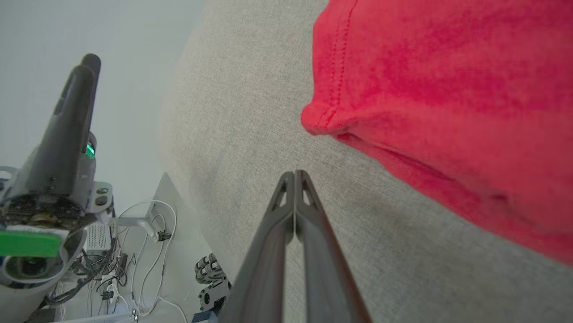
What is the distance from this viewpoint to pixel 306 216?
7.7 centimetres

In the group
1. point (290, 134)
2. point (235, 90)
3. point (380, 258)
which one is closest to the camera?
point (380, 258)

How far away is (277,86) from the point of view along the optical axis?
203 millimetres

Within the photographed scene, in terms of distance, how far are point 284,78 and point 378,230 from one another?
0.147 meters

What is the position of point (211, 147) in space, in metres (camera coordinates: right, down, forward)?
(-0.088, -0.015, 0.256)

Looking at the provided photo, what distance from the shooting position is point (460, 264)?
9.7 centimetres

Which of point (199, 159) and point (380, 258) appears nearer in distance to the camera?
point (380, 258)

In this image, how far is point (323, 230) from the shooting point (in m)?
0.070

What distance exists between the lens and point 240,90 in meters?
0.242

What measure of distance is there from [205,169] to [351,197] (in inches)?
7.13

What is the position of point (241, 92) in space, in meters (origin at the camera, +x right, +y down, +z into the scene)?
(-0.051, -0.075, 0.240)

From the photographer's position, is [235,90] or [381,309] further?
[235,90]

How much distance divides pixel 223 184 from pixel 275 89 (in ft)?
0.352

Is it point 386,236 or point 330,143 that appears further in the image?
point 330,143

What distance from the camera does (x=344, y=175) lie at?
14.2 centimetres

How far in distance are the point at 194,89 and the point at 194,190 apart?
6.13 inches

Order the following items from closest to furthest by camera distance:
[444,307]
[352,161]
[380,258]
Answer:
[444,307] → [380,258] → [352,161]

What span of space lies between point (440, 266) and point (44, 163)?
0.231 m

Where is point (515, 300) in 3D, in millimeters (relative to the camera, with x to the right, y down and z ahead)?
(91, 56, 83)

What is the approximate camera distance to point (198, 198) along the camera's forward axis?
256 millimetres

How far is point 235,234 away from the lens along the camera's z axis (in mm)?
201

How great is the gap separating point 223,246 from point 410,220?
0.167 meters

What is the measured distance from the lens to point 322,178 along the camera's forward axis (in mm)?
151
